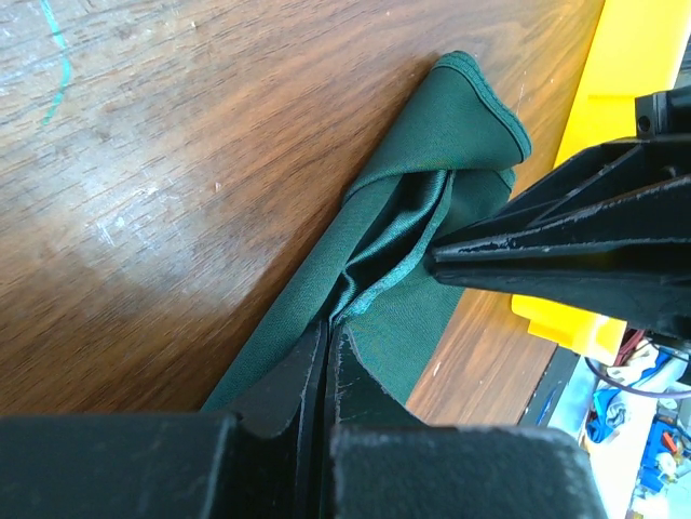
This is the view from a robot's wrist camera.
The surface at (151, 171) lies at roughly 97 mm from the camera.
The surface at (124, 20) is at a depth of 86 mm.
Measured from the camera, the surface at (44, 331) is 88 mm away.
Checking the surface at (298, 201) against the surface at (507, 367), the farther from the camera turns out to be the surface at (507, 367).
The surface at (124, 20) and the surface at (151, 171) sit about 31 mm from each other.
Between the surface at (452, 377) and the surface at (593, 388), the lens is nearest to the surface at (452, 377).
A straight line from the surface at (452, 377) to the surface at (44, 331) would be 234 mm long.
